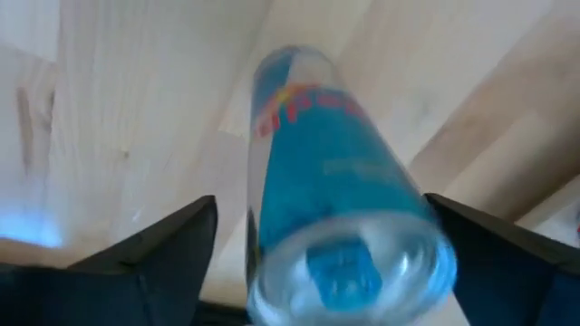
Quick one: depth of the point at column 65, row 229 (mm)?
232 mm

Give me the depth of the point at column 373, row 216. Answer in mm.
68 mm

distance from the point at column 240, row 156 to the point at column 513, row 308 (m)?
0.164 m

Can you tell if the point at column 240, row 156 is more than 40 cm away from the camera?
no

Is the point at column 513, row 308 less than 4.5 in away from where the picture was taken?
yes

